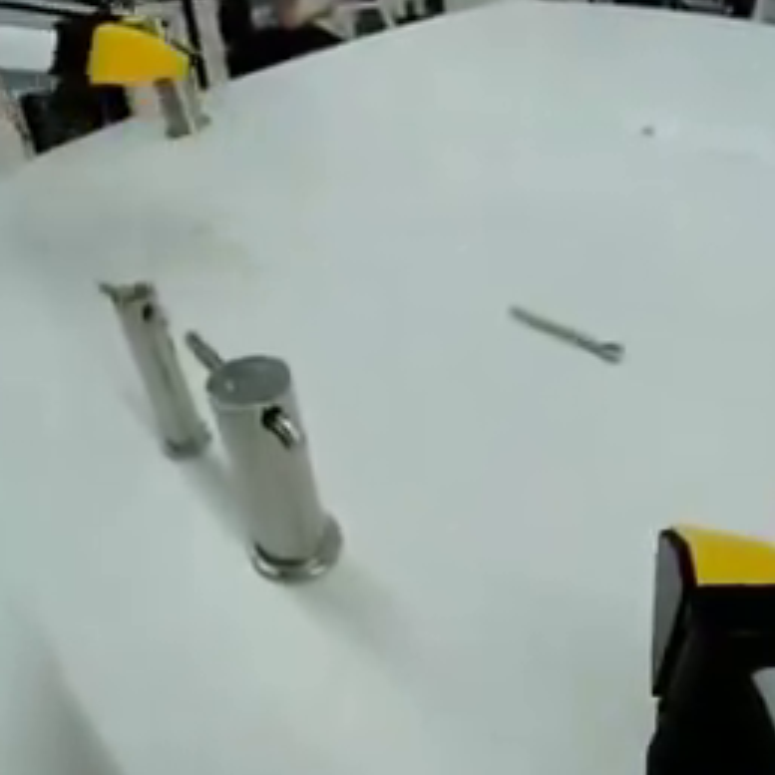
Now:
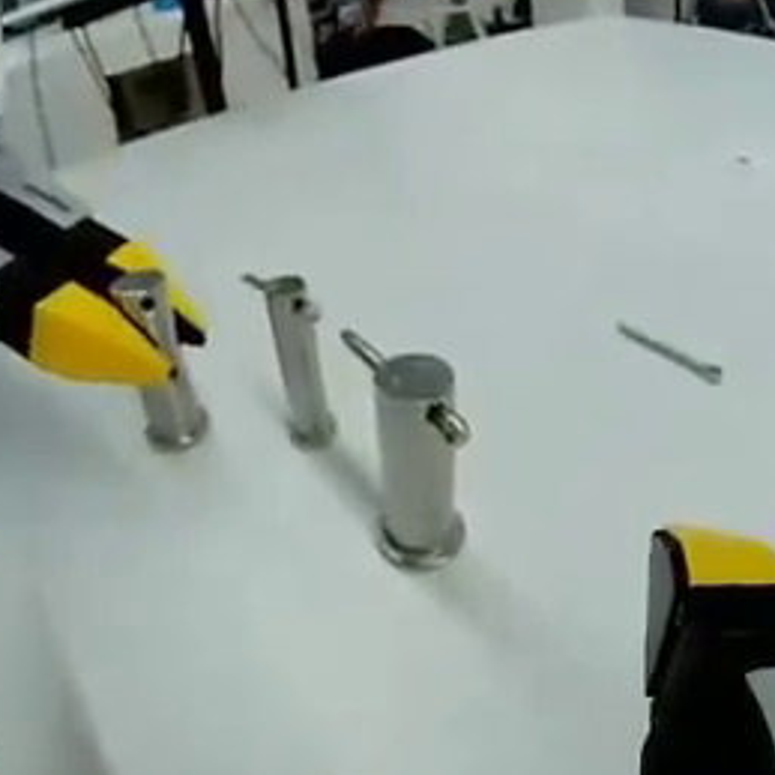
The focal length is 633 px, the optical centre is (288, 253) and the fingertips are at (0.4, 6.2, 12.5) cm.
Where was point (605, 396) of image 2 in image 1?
[495, 384]
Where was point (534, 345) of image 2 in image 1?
[419, 336]
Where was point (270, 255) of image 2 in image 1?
[155, 262]
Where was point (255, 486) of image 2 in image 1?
[132, 498]
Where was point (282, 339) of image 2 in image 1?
[138, 347]
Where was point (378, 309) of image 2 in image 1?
[264, 310]
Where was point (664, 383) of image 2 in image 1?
[560, 366]
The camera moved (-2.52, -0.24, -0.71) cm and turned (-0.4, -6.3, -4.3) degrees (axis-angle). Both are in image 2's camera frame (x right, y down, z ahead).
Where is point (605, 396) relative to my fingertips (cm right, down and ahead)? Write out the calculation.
Match in image 1: (495, 384)
Lens distortion: too large to triangulate
Depth by eye ≈ 21.0 cm
Right of the camera ≈ 11.8 cm
Down from the camera ≈ 5.3 cm
From the fingertips = (right, down, depth) - fingertips = (11.8, 5.3, 21.0) - (0.4, 6.2, 12.5) = (11.4, -0.9, 8.5) cm
Would the fingertips close on that exact spot? no
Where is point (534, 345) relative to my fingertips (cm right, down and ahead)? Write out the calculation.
Match in image 1: (419, 336)
Lens distortion: too large to triangulate
Depth by eye ≈ 24.6 cm
Right of the camera ≈ 10.2 cm
Down from the camera ≈ 3.8 cm
From the fingertips = (right, down, depth) - fingertips = (10.2, 3.8, 24.6) - (0.4, 6.2, 12.5) = (9.8, -2.4, 12.1) cm
Would the fingertips close on that exact spot? no
